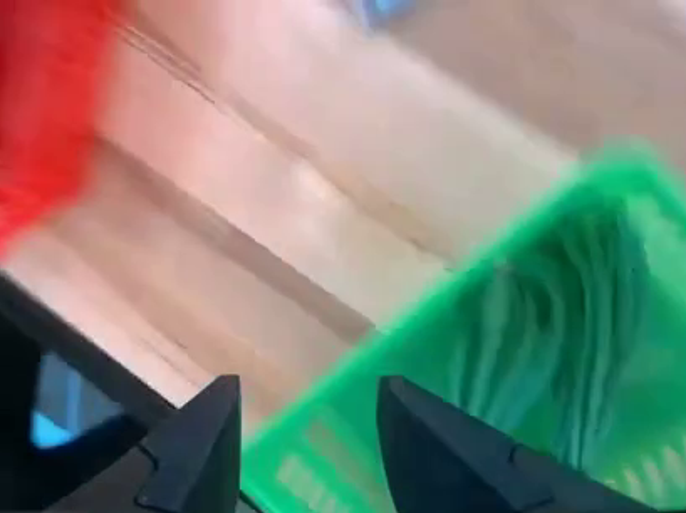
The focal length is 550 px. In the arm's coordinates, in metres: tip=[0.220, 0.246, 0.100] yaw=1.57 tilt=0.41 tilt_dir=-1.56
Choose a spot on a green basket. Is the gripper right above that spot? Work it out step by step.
Green basket: at (524, 359)
Where the gripper would land: (411, 256)
Error right in the picture ≈ 0.044 m
Error up in the picture ≈ -0.030 m
Picture right, in the arm's axes = (cos(yaw), sin(yaw)) = (cos(1.57), sin(1.57)) = (0.001, 1.000)
Picture up, in the arm's axes = (-sin(yaw), cos(yaw)) = (-1.000, 0.001)
Move = error right × picture right + error up × picture up = 0.044 × (0.001, 1.000) + (-0.030) × (-1.000, 0.001) = (0.030, 0.044) m
New position = tip + move = (0.220, 0.246) + (0.030, 0.044) = (0.250, 0.290) m
Distance to move = √(0.030² + 0.044²) = 0.053 m
Lined up (within 0.02 m)? 0.053 ≥ 0.02, so no
